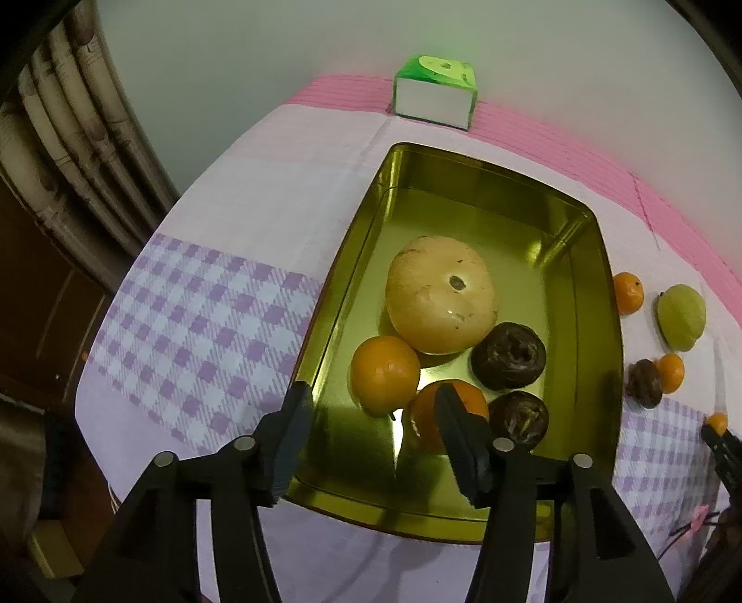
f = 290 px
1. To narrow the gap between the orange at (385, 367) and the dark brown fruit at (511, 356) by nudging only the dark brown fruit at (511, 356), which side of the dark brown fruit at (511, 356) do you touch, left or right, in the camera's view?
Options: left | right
right
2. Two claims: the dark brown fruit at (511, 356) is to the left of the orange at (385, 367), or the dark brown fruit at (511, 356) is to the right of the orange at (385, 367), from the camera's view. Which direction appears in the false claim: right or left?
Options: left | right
left
